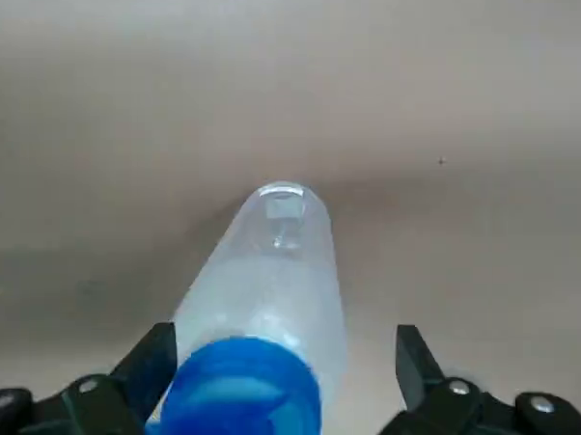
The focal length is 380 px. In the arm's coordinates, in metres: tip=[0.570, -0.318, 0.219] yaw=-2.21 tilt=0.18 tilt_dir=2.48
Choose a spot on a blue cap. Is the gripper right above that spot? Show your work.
Blue cap: pixel (239, 388)
Spot straight below the gripper: (289, 327)
Error right in the picture ≈ -0.015 m
Error up in the picture ≈ -0.004 m
Picture right, in the arm's axes = (cos(yaw), sin(yaw)) = (cos(-2.21), sin(-2.21)) = (-0.597, -0.803)
Picture up, in the arm's axes = (-sin(yaw), cos(yaw)) = (0.803, -0.597)
Move = error right × picture right + error up × picture up = -0.015 × (-0.597, -0.803) + (-0.004) × (0.803, -0.597) = (0.006, 0.014) m
Target = tip + move = (0.570, -0.318) + (0.006, 0.014) = (0.576, -0.304) m
Length of the move = √(0.006² + 0.014²) = 0.015 m
Lined up (within 0.02 m)? 0.015 < 0.02, so yes
